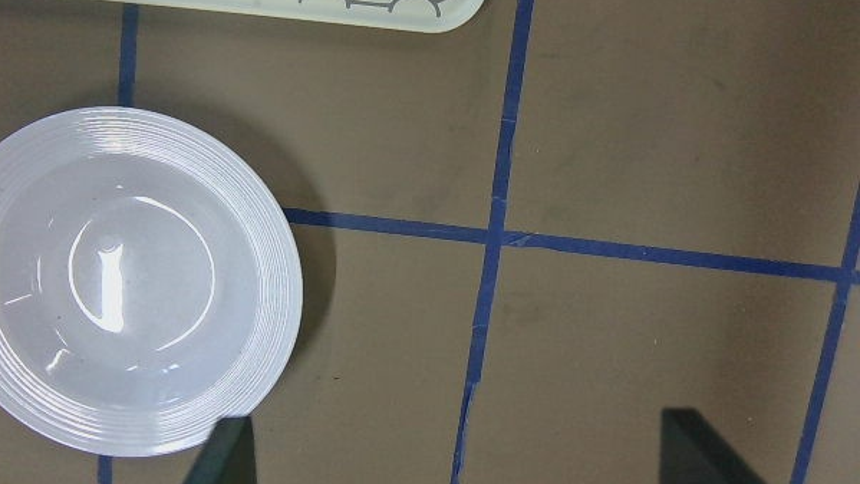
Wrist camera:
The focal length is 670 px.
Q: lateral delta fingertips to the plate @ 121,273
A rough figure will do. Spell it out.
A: One hundred ninety-six millimetres left
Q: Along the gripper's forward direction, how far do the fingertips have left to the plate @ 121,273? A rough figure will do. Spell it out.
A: Two hundred seventy-two millimetres
